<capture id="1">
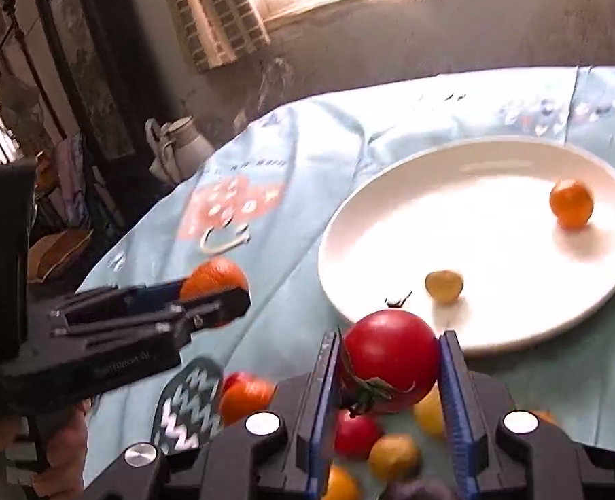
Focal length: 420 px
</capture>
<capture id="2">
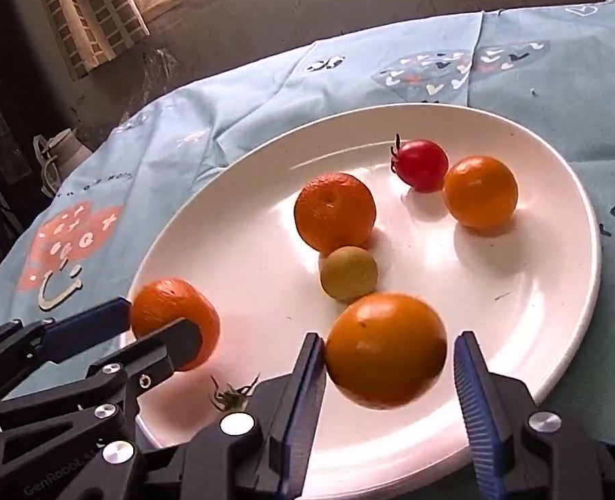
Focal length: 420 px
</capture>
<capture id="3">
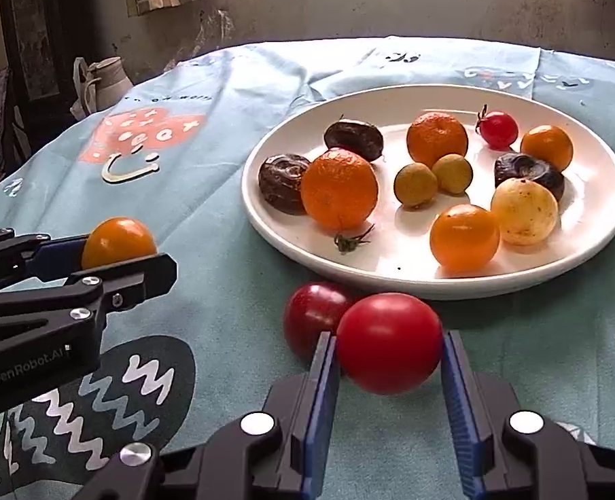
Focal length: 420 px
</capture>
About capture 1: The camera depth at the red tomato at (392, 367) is 110 mm.
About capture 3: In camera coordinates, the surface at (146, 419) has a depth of 185 mm.
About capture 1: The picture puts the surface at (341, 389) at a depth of 112 mm.
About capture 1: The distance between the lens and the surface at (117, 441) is 313 mm.
